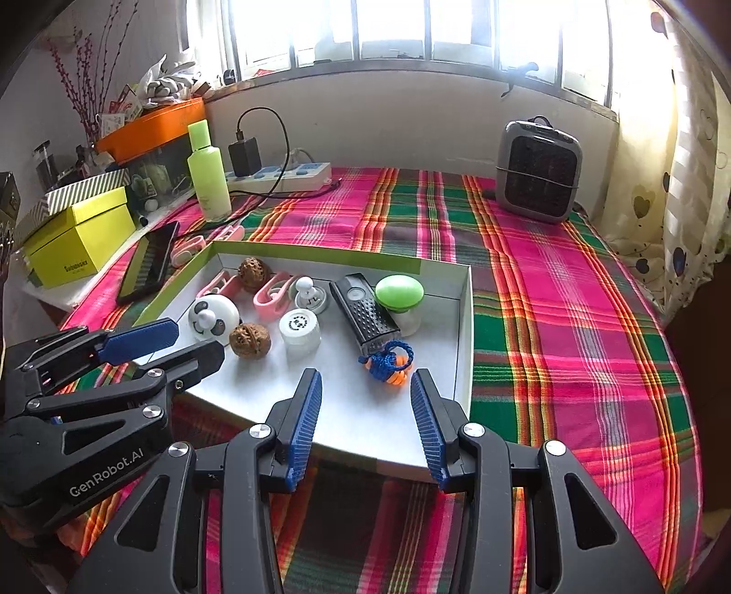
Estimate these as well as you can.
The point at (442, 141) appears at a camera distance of 47.9 cm.
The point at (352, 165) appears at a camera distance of 54.7 cm.
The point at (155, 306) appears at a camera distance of 18.7 cm.
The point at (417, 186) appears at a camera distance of 40.3 cm.
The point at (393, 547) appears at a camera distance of 10.2 cm.
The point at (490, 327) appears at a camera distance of 19.9 cm.
